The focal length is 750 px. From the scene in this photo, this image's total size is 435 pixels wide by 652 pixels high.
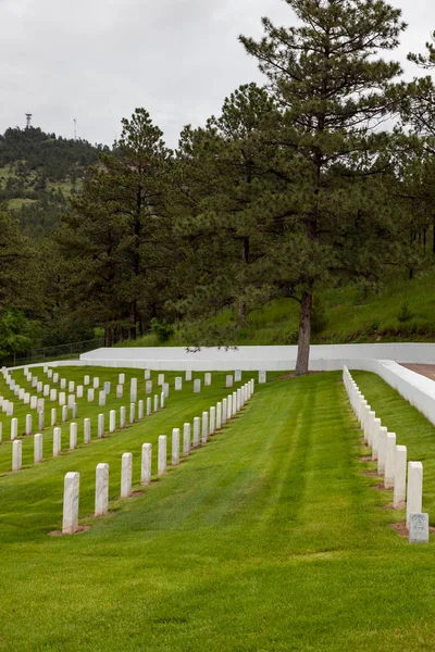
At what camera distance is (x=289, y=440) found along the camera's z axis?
16.2 meters

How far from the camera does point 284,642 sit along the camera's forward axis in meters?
5.52

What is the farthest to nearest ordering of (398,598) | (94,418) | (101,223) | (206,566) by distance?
(101,223)
(94,418)
(206,566)
(398,598)

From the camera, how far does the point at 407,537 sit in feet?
26.6

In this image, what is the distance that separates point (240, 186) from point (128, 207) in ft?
86.1

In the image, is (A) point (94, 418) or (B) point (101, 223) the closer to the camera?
(A) point (94, 418)

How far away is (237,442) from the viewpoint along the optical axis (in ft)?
56.7

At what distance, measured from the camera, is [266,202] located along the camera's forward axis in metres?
32.4

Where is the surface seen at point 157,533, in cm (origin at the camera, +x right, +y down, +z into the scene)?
(-77, 265, 956)

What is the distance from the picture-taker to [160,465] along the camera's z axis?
14562mm

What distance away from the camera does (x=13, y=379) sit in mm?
42719

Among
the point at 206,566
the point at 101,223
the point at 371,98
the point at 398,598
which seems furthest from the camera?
the point at 101,223

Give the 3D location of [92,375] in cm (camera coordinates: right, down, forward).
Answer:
(-721, 287, 4334)

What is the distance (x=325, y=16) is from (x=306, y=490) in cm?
2728

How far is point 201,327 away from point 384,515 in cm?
2527

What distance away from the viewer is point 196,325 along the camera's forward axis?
34.0 meters

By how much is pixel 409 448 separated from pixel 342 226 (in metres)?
21.8

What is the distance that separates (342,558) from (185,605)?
185 cm

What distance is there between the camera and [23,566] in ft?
26.8

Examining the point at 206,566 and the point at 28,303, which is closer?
the point at 206,566

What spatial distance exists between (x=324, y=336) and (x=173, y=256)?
19.5 metres

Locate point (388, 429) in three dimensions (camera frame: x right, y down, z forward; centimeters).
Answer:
(341, 207, 1488)

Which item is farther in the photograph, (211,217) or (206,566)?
(211,217)
